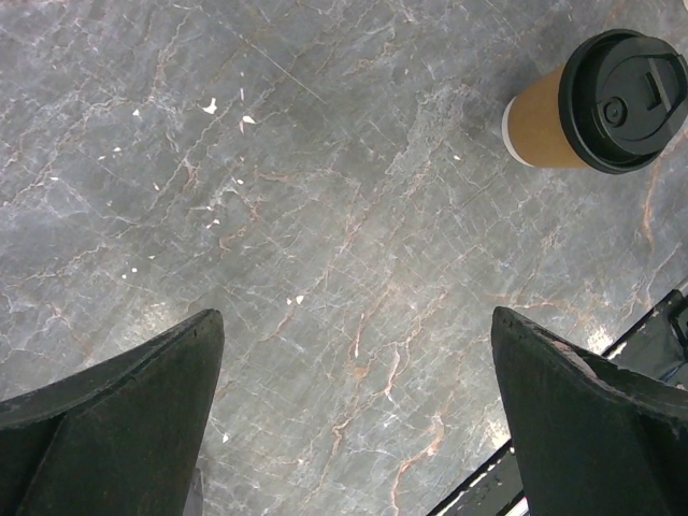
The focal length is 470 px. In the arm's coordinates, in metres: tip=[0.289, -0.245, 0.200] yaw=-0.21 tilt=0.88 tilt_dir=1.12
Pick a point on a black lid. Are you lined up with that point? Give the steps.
Black lid: pixel (627, 81)
Where the gripper would land if lowered vertically: (285, 277)
Offset right in the picture ≈ 0.193 m
Offset up in the picture ≈ 0.120 m
Picture right, in the arm's axes = (cos(yaw), sin(yaw)) = (cos(-0.21), sin(-0.21)) = (0.978, -0.208)
Picture up, in the arm's axes = (-sin(yaw), cos(yaw)) = (0.208, 0.978)
Move = offset right × picture right + offset up × picture up = 0.193 × (0.978, -0.208) + 0.120 × (0.208, 0.978) = (0.214, 0.077) m
Target = tip + move = (0.289, -0.245) + (0.214, 0.077) = (0.503, -0.168) m
Distance to move = √(0.214² + 0.077²) = 0.227 m
Lined up (within 0.02 m)? 0.227 ≥ 0.02, so no
